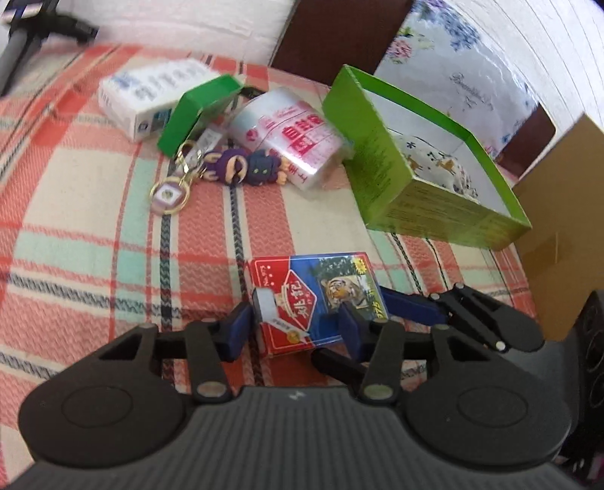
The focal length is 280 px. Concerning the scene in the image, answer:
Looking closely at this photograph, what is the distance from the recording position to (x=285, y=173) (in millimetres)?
226

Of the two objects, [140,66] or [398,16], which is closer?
[140,66]

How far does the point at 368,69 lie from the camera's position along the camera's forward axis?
40.7 cm

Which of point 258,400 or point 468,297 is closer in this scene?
point 258,400

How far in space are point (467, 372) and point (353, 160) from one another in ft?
0.776

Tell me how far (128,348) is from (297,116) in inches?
8.93

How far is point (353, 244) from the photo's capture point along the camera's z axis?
0.224 m

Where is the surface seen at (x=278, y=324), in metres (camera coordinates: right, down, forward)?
(-0.008, 0.042, 0.140)

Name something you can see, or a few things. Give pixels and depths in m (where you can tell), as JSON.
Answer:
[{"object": "card pack", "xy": [319, 298], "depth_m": 0.156}, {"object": "green box", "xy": [434, 177]}]

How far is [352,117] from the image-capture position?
27.0cm

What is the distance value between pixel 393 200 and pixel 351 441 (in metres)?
0.193

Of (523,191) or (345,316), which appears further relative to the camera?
(523,191)

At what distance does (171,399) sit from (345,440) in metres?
0.040

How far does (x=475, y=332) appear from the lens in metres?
0.145

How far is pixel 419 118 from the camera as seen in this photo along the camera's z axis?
37.1 cm

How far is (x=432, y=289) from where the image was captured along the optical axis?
230mm

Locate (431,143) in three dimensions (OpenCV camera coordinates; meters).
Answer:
(0.230, -0.169, 0.412)

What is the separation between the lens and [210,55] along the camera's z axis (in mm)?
346
